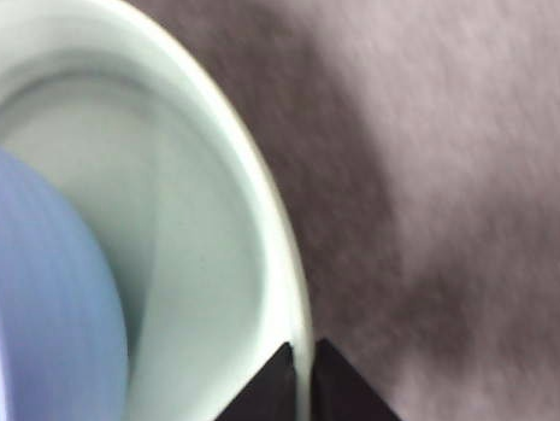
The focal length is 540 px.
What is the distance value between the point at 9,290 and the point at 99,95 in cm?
7.2

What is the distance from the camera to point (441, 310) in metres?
0.12

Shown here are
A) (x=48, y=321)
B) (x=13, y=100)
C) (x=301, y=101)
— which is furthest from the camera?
(x=13, y=100)

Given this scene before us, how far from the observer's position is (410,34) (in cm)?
13.2

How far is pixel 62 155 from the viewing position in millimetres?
169

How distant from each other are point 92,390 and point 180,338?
0.03 metres

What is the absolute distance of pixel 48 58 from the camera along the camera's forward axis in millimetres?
162

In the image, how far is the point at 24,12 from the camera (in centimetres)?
15.3

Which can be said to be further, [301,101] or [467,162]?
[301,101]

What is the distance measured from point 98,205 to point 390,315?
0.09 m

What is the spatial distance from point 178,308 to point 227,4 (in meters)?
0.09

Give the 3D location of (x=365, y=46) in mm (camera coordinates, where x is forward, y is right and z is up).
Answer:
(137, 22, 41)

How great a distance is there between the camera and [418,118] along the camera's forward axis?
0.13m

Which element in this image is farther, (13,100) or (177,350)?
(13,100)

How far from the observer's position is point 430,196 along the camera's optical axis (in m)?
0.13

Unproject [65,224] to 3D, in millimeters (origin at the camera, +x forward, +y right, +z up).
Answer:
(133, -51, -4)

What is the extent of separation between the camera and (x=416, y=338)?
12.7 cm
